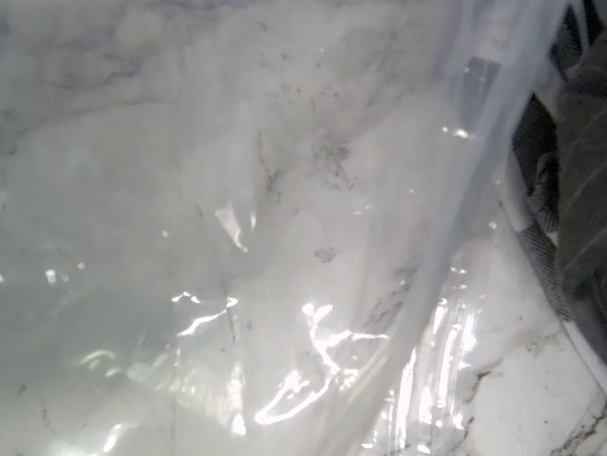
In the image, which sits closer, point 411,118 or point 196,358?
point 196,358

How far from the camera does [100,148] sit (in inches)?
4.72

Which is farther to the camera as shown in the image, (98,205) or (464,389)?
(464,389)

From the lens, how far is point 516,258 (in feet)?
0.526

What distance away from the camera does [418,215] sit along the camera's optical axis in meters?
0.149

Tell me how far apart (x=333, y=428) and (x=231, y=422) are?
3.4 centimetres

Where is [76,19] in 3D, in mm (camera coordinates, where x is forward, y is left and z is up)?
(119, 63, 53)

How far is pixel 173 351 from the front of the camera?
125 millimetres

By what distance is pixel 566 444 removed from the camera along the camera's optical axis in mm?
169

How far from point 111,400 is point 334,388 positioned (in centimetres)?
7.0

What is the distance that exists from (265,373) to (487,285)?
0.083m

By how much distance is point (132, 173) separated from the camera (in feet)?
0.401

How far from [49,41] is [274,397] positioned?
117mm

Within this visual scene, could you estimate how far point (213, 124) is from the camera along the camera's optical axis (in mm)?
129

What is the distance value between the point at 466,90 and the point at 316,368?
9.9 cm

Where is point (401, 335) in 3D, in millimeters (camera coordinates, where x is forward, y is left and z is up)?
(147, -32, -35)

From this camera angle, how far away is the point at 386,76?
0.146 metres

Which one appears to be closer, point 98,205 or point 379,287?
point 98,205

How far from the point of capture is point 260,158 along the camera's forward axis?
133mm

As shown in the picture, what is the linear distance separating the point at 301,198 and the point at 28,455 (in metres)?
0.108

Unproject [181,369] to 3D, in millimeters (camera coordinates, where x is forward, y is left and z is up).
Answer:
(125, 37, -41)
